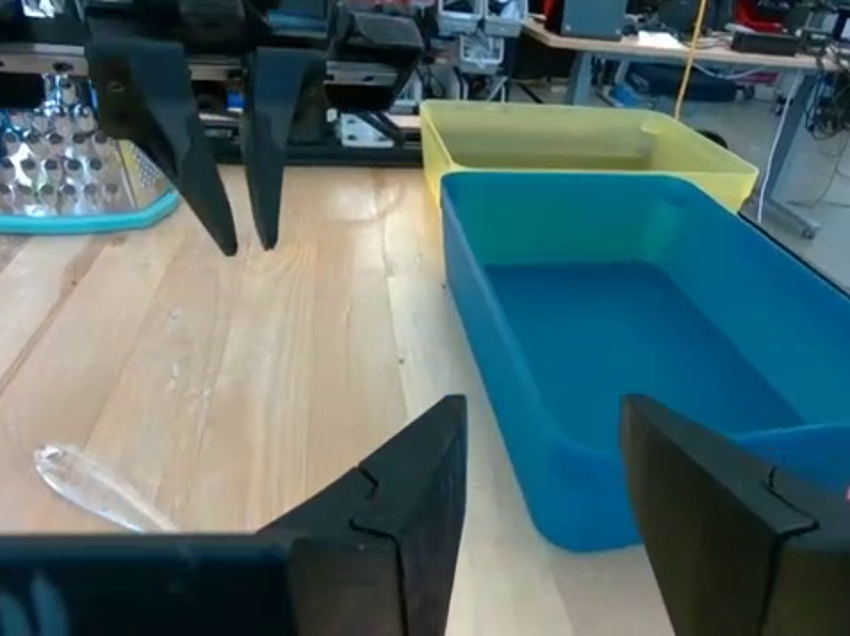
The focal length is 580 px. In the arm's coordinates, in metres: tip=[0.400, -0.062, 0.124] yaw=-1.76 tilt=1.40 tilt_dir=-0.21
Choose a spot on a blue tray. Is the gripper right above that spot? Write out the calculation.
Blue tray: pixel (628, 294)
Where the gripper would land: below the image
Gap right in the image ~ 0.099 m
Gap up in the image ~ 0.277 m
Image right, in the arm's axes = (cos(yaw), sin(yaw)) = (cos(-1.76), sin(-1.76)) = (-0.188, -0.982)
Image up, in the arm's axes = (-sin(yaw), cos(yaw)) = (0.982, -0.188)
Move = gap right * image right + gap up * image up = 0.099 * (-0.188, -0.982) + 0.277 * (0.982, -0.188) = (0.253, -0.149) m
Target = tip + move = (0.400, -0.062) + (0.253, -0.149) = (0.653, -0.211) m
Distance to move = sqrt(0.253**2 + (-0.149)**2) = 0.294 m
Lined up (within 0.02 m)? 0.294 >= 0.02, so no
